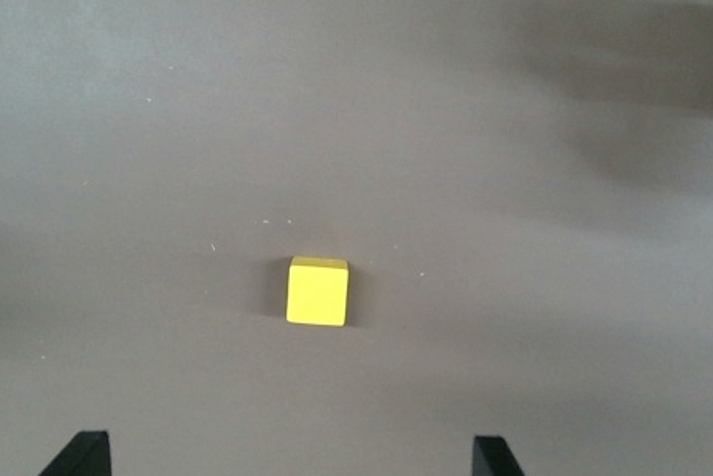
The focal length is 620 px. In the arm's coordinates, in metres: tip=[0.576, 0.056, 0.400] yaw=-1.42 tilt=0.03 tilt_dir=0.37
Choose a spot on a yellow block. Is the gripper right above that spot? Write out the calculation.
Yellow block: pixel (319, 280)
Spot straight below the gripper: (325, 252)
Error right in the image ≈ -0.005 m
Error up in the image ≈ -0.017 m
Image right, in the arm's axes = (cos(yaw), sin(yaw)) = (cos(-1.42), sin(-1.42)) = (0.150, -0.989)
Image up, in the arm's axes = (-sin(yaw), cos(yaw)) = (0.989, 0.150)
Move = error right × image right + error up × image up = -0.005 × (0.150, -0.989) + (-0.017) × (0.989, 0.150) = (-0.018, 0.002) m
New position = tip + move = (0.576, 0.056) + (-0.018, 0.002) = (0.558, 0.058) m
Length of the move = √((-0.018)² + 0.002²) = 0.018 m
Lined up (within 0.02 m)? 0.018 < 0.02, so yes
